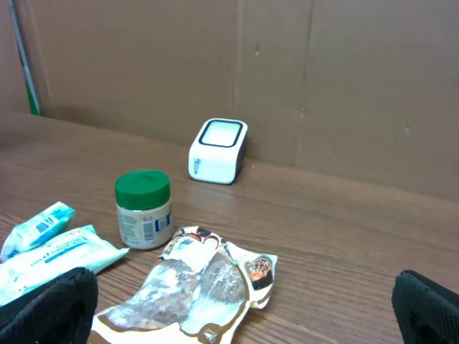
### Is there more horizontal room between the jar and the right edge of the photo than between it and the left edge?
yes

### Suppose two grippers wait at opposite side edges of the image. Which one, right or left, has the longer reach to the jar?
right

### Turning the photo upside down by spinning it 180 degrees, on which side would the packet seen at (76, 248) appear, right or left?
right

### Does a leftward nudge carry the packet seen at (76, 248) away from the centre or toward the centre of the image?
away from the centre

